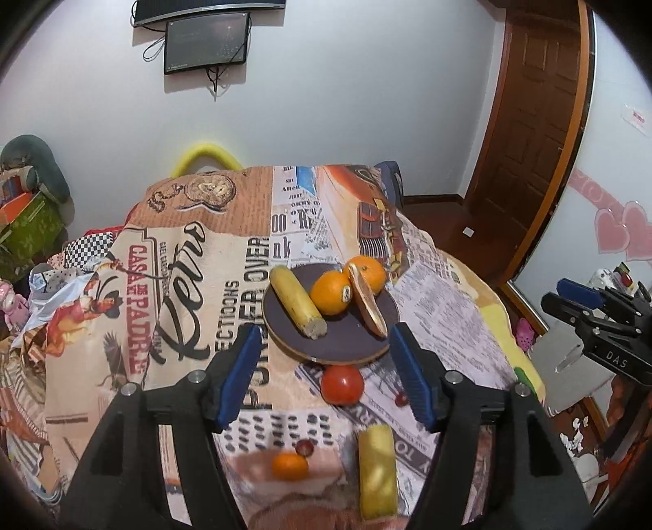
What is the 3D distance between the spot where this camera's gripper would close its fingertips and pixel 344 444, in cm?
17.9

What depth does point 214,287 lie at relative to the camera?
14.57 inches

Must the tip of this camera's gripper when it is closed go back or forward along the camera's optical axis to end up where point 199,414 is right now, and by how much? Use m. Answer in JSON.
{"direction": "back", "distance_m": 0.076}

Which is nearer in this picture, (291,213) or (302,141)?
(291,213)

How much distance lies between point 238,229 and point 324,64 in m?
1.132

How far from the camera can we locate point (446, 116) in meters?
1.489

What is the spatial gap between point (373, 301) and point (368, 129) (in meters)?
1.382

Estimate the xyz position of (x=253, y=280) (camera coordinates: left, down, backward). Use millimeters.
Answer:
(117, 28, -389)

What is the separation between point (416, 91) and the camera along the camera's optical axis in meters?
1.287

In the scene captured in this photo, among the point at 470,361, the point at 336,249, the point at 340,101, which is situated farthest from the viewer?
the point at 340,101

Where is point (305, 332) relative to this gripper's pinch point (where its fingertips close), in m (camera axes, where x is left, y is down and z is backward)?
(0.025, 0.052, -0.171)

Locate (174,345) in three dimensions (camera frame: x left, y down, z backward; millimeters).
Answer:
(201, 110, -274)

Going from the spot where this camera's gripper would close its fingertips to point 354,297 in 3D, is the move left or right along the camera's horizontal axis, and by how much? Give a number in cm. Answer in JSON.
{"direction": "right", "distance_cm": 3.7}

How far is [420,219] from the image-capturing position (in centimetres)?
177.6

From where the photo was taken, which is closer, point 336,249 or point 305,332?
point 305,332

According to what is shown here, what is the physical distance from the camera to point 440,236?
1.635m

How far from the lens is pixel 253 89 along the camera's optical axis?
994 millimetres

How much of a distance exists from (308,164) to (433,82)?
3.494ft

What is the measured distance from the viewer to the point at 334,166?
2.203 ft

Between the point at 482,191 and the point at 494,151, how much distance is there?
0.388m

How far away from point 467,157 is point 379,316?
217.4cm

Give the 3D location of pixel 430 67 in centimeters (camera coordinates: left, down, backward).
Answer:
(-68.8, -129.5, -118.0)

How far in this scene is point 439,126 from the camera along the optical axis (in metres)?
1.534

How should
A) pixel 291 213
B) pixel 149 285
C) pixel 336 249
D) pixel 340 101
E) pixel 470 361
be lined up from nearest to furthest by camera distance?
pixel 470 361
pixel 149 285
pixel 336 249
pixel 291 213
pixel 340 101

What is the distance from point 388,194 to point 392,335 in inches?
57.69

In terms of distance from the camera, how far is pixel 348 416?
0.789 ft

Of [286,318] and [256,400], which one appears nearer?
[256,400]
